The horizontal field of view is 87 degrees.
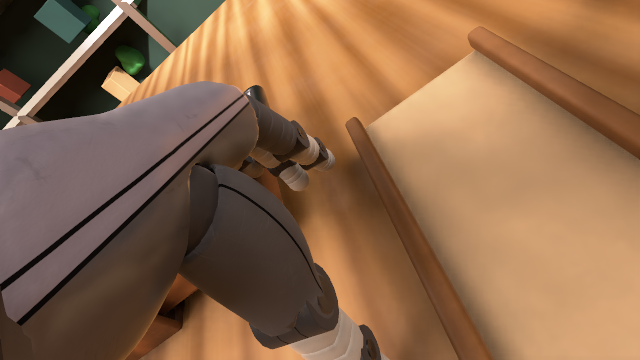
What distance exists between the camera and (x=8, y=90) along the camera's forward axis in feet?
7.616

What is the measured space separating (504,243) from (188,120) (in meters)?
0.125

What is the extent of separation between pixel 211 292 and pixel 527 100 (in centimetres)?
16.6

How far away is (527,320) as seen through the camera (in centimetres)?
11.7

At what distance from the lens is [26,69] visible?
2554 mm

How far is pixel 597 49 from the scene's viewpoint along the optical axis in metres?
0.174

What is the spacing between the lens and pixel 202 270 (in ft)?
0.250

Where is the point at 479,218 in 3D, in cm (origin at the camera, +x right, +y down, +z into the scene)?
(7.0, 1.7, 14.7)

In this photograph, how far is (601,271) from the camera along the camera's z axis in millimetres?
112

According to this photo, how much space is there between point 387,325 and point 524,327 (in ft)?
0.201

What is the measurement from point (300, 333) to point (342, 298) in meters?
0.092

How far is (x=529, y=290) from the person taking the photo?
0.121 m

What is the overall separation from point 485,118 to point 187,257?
159mm

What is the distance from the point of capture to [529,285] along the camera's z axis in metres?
0.122

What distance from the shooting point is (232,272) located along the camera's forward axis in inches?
3.05

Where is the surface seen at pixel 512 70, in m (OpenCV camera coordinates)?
(0.099, -0.056, 0.172)

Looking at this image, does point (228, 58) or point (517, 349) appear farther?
point (228, 58)

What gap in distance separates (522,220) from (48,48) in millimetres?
3326

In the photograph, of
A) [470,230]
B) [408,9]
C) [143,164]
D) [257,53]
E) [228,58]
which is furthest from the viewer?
[228,58]

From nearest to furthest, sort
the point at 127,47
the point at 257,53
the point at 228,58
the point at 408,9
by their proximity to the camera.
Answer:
the point at 408,9 → the point at 257,53 → the point at 228,58 → the point at 127,47

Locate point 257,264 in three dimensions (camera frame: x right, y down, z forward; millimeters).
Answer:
(-15, 20, 79)

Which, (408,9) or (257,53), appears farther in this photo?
(257,53)

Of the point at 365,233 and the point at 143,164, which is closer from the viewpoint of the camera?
the point at 143,164
